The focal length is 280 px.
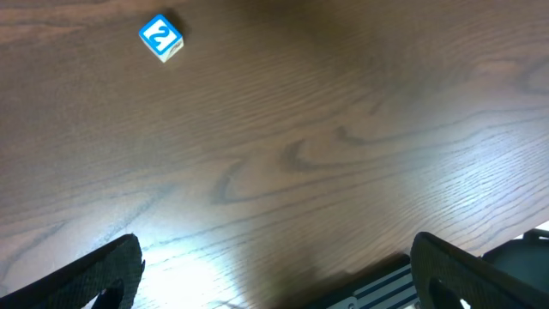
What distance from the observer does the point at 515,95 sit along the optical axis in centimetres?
42.4

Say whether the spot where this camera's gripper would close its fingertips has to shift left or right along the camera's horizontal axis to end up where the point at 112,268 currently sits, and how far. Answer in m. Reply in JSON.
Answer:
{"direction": "left", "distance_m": 0.047}

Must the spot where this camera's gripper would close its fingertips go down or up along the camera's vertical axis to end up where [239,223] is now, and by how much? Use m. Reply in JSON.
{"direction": "down", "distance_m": 0.049}

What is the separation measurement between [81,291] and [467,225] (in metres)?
0.500

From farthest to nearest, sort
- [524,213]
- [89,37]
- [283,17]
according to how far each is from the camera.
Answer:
[524,213] > [283,17] > [89,37]

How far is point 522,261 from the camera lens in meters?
0.435

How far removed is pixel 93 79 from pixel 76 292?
0.907 feet

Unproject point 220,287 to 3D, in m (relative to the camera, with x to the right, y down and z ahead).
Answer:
(-0.062, 0.161, 0.333)

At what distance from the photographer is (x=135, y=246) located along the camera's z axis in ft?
0.305

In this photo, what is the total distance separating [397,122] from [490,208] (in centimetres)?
21.9

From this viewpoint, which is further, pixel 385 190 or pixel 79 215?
pixel 385 190

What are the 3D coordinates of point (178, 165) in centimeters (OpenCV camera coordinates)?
(-10.4, 1.3, 31.1)

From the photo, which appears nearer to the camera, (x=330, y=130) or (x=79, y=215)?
(x=79, y=215)

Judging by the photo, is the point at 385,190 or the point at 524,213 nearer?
the point at 385,190

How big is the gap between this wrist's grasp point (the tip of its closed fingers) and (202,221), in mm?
245

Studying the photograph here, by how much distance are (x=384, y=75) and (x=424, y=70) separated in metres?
0.063

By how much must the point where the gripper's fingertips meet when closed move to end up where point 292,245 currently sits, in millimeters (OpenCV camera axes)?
(26, 82, 257)

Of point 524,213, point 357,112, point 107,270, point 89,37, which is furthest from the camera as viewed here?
point 524,213

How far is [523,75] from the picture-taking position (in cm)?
42.4

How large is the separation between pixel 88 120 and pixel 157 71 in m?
0.086

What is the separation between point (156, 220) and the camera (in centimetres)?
30.9

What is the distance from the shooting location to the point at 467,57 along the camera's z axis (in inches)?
15.60

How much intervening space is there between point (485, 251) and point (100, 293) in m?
0.538

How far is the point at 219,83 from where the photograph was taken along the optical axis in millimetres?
314

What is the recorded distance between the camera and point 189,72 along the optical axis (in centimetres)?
30.5

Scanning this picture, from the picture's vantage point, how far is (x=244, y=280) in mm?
340

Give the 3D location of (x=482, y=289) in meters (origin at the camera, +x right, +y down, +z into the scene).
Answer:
(0.046, 0.030, 0.061)
